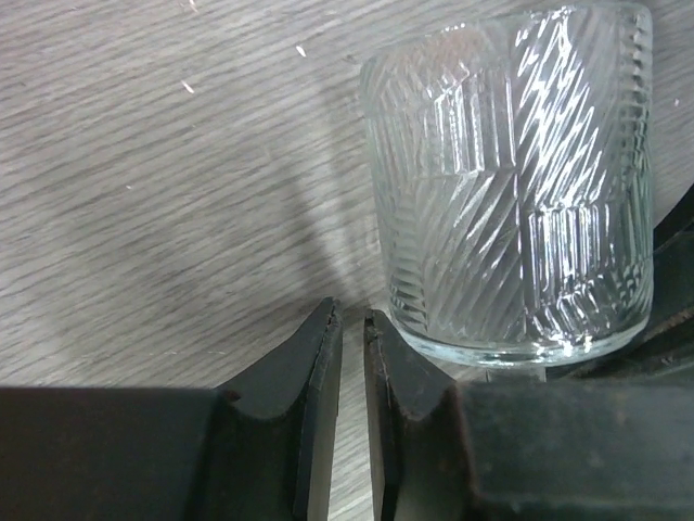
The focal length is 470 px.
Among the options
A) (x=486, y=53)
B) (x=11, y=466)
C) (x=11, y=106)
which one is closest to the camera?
(x=11, y=466)

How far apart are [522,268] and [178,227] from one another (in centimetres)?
9.6

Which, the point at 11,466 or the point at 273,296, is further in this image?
the point at 273,296

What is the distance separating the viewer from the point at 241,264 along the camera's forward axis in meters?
0.14

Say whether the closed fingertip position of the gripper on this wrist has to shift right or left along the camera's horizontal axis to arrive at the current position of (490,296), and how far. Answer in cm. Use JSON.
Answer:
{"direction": "right", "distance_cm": 3.4}

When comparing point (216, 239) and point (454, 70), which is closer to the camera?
point (454, 70)

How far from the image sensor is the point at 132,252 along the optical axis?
137mm

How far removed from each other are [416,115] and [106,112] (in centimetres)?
8.6

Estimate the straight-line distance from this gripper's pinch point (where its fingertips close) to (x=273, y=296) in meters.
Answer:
0.02

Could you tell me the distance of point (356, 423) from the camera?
160mm

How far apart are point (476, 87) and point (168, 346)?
0.366 ft

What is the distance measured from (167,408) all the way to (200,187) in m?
0.11

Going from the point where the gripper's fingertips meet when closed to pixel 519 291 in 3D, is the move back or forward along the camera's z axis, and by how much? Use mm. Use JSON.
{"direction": "back", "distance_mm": 41}

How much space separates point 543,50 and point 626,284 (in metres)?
0.06

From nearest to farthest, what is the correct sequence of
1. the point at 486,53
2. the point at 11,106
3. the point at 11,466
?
the point at 11,466 → the point at 486,53 → the point at 11,106

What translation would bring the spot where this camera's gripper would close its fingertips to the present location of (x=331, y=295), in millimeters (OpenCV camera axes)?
(-5, -7, 3)

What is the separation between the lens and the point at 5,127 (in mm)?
125

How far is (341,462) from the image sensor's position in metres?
0.16

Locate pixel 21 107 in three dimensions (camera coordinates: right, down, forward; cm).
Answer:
(-8.7, -4.1, 12.6)

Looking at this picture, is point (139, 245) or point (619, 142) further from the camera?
point (139, 245)

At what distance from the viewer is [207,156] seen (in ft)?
0.45

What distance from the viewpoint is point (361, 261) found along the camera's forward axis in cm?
15.4

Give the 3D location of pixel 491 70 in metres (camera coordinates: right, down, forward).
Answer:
(0.031, -0.041, 0.099)

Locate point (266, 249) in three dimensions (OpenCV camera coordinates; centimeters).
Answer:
(-2.5, -0.4, 14.6)

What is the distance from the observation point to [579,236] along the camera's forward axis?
0.10 m

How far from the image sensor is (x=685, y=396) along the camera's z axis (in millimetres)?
34

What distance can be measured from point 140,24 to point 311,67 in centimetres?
4.9
